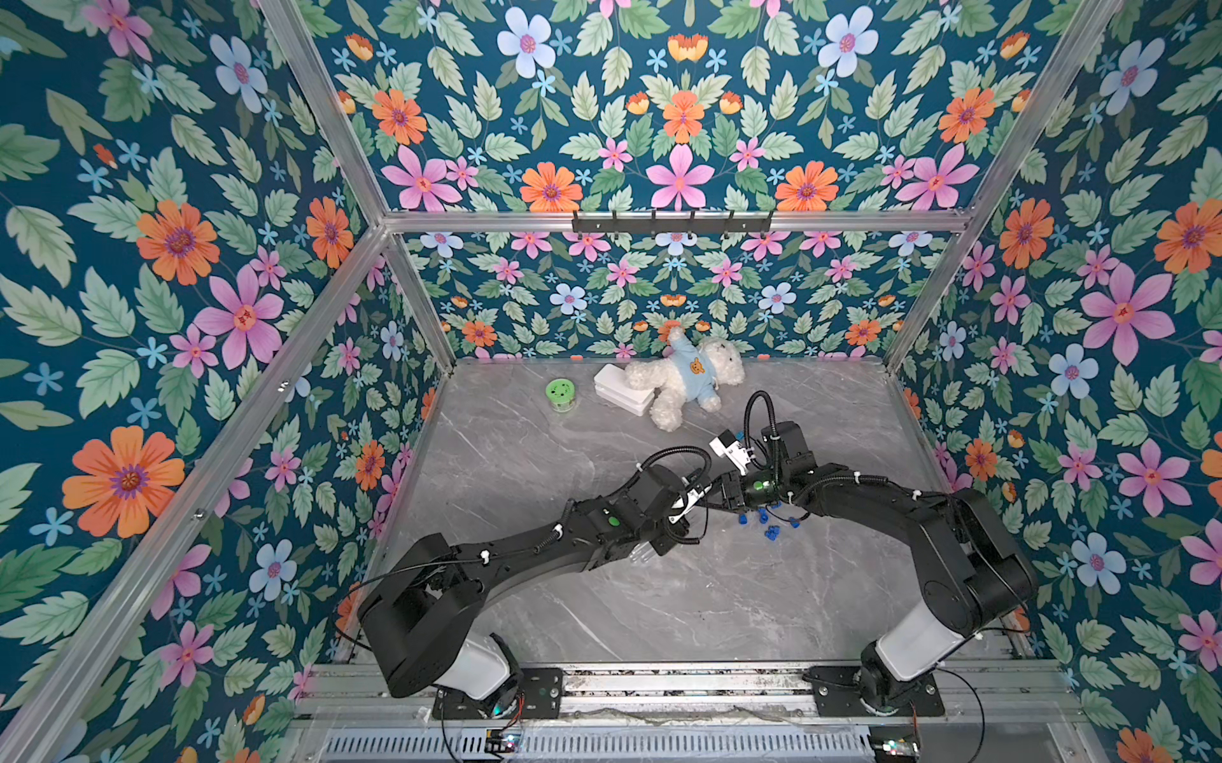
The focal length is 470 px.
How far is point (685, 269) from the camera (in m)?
1.060
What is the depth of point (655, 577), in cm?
87.8
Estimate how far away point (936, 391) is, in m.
1.103
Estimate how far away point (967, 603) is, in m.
0.460
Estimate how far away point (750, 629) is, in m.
0.822
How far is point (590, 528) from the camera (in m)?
0.594
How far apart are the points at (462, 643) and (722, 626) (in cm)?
50.6
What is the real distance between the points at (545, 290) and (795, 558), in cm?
79.7
